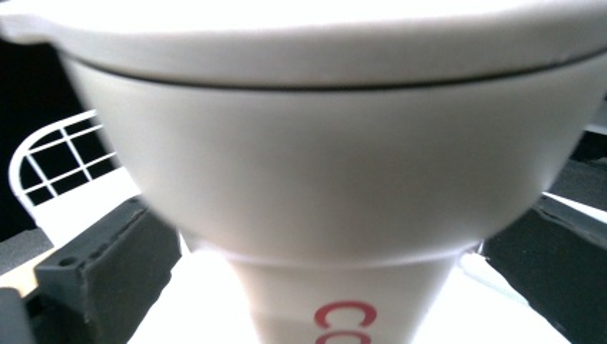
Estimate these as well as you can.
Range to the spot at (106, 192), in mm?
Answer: 234 mm from the camera.
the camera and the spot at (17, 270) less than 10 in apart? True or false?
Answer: False.
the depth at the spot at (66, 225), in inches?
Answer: About 8.2 in from the camera.
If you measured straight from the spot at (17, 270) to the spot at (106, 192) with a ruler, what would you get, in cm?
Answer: Straight line: 32.9 cm.
